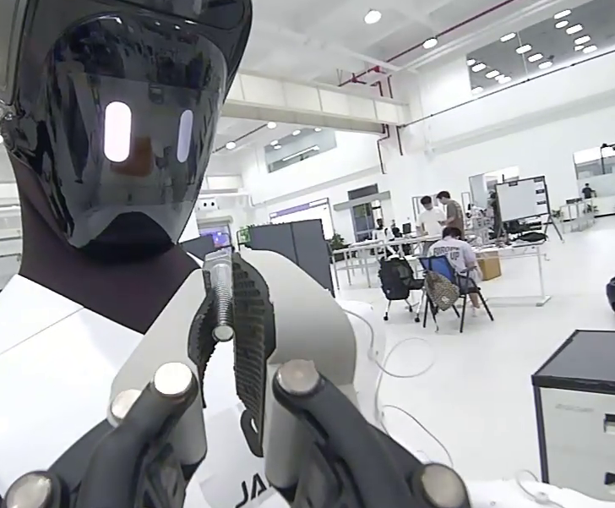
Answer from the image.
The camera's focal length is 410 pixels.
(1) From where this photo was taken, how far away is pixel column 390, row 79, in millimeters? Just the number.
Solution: 7707
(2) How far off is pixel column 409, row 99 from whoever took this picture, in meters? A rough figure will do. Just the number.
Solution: 7.72
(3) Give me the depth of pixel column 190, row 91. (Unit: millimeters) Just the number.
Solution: 274
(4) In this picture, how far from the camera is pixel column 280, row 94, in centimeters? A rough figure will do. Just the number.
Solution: 650
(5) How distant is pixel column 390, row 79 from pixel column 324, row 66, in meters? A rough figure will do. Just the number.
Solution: 1.44
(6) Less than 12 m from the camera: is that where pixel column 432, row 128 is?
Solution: yes
